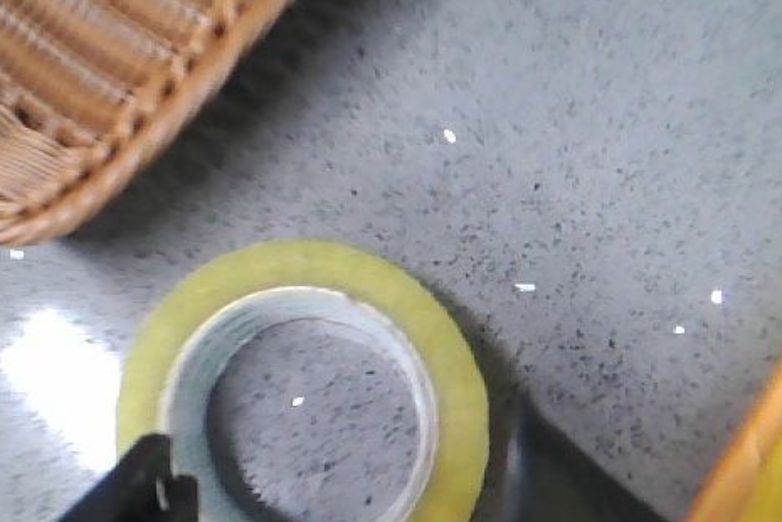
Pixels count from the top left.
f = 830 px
In the wrist view, how should the gripper be shifted to sit in line with the brown wicker basket at pixel column 15, row 37?
1. left: 12.0 cm, then up: 4.0 cm
2. right: 12.0 cm, then down: 4.0 cm
3. left: 12.0 cm, then down: 4.0 cm
4. right: 12.0 cm, then up: 4.0 cm
1. left: 12.0 cm, then up: 4.0 cm
Which way is the yellow basket at pixel column 759, row 509 from the hand, and how far along each of the hand's axes?
1. left: 11.2 cm, then up: 7.0 cm, then forward: 9.0 cm
2. left: 11.2 cm, then down: 7.0 cm, then forward: 9.0 cm
3. right: 11.2 cm, then down: 7.0 cm, then forward: 9.0 cm
4. right: 11.2 cm, then up: 7.0 cm, then forward: 9.0 cm
3. right: 11.2 cm, then down: 7.0 cm, then forward: 9.0 cm
